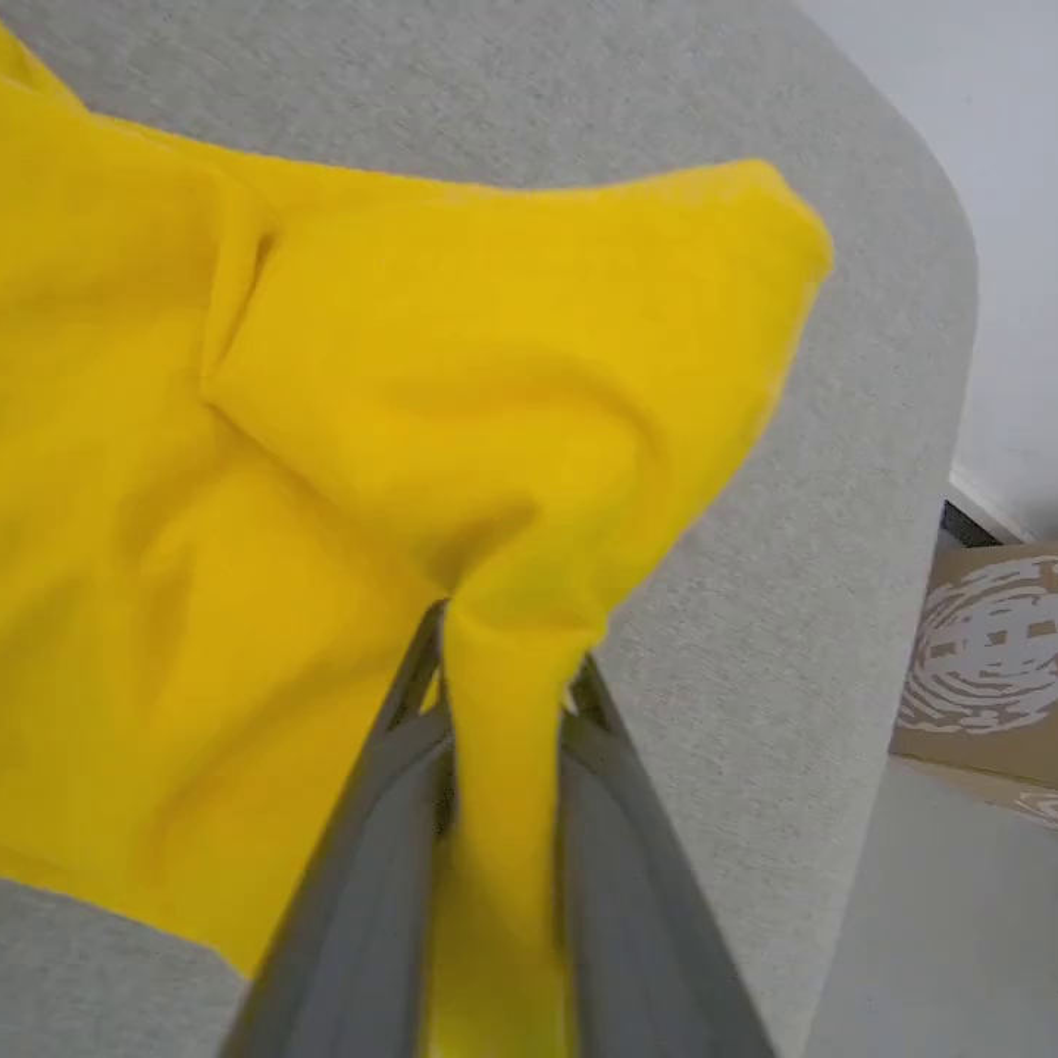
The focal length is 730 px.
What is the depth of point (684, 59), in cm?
24.8
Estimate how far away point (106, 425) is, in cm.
13.5
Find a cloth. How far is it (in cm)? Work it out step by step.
Location: (74, 401)
Edges: (46, 886), (194, 142)
Apparent size = √((194 - 46)² + (886 - 142)²) = 759 px
Actual size ≈ 14.5 cm
Depth = focal length × actual size / apparent size = 730 × 14.5 / 759 = 13.9 cm
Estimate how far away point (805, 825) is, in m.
0.24
